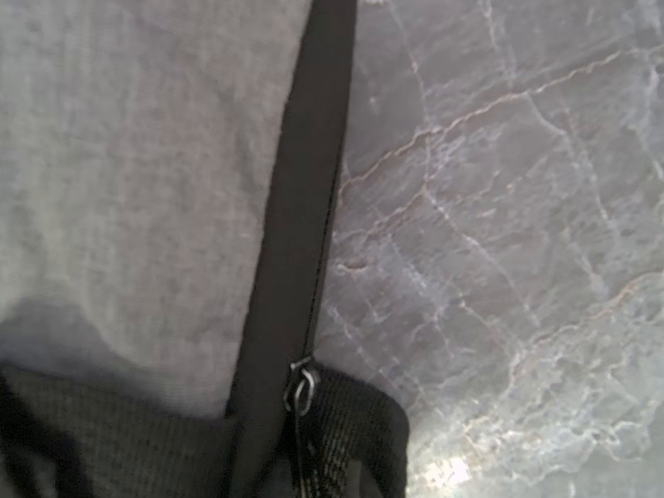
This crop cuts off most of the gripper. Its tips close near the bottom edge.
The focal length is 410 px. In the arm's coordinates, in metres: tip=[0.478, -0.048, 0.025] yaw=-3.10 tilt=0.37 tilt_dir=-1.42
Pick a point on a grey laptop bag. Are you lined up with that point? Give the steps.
Grey laptop bag: at (44, 150)
Spot straight below the gripper: (311, 457)
Error right in the picture ~ -0.048 m
Error up in the picture ~ 0.070 m
Picture right, in the arm's axes = (cos(yaw), sin(yaw)) = (cos(-3.10), sin(-3.10)) = (-0.999, -0.042)
Picture up, in the arm's axes = (-sin(yaw), cos(yaw)) = (0.042, -0.999)
Move = error right * picture right + error up * picture up = -0.048 * (-0.999, -0.042) + 0.070 * (0.042, -0.999) = (0.051, -0.068) m
Goal = tip + move = (0.478, -0.048) + (0.051, -0.068) = (0.529, -0.116) m
Length of the move = sqrt(0.051**2 + (-0.068)**2) = 0.085 m
Lined up (within 0.02 m)? 0.085 >= 0.02, so no
